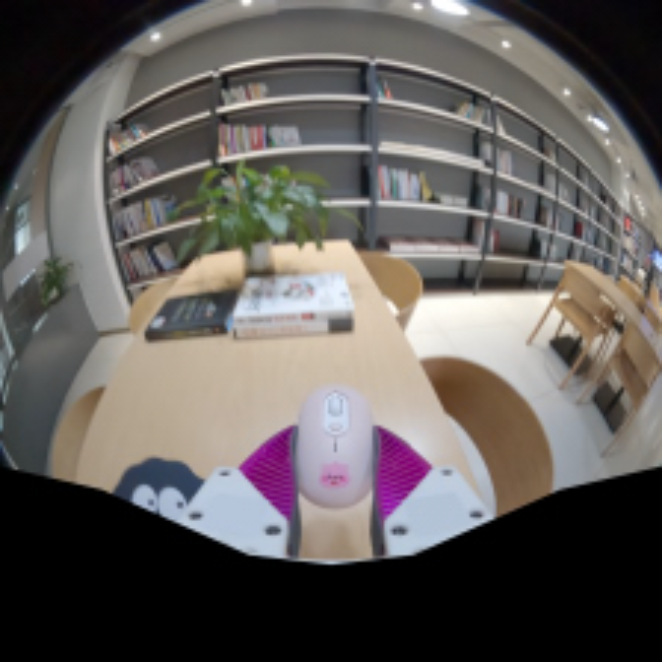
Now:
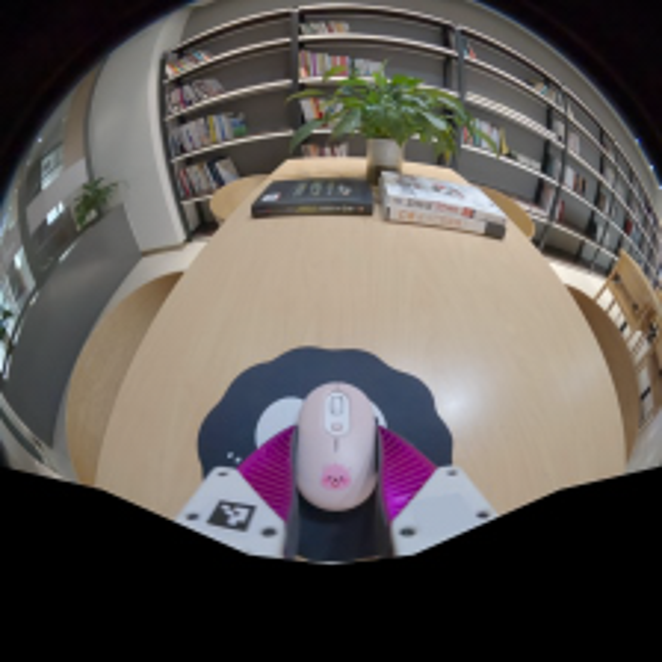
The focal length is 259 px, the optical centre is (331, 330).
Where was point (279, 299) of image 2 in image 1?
[146, 421]
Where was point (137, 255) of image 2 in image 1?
[95, 335]
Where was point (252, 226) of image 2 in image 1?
[145, 349]
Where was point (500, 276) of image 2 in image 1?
[323, 381]
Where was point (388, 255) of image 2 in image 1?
[222, 378]
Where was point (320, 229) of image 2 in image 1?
[185, 354]
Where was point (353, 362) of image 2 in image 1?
[174, 467]
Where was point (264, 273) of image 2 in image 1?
[142, 398]
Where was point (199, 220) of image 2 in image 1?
hidden
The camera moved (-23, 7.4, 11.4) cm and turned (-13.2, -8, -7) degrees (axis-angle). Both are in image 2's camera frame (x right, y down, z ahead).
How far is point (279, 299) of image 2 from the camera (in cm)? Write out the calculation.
Same point in image 1: (146, 421)
Lens distortion: too large to triangulate
Depth by eye ~ 31.2 cm
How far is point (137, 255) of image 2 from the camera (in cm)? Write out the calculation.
Same point in image 1: (95, 335)
Lens distortion: too large to triangulate
Depth by eye ~ 196.7 cm
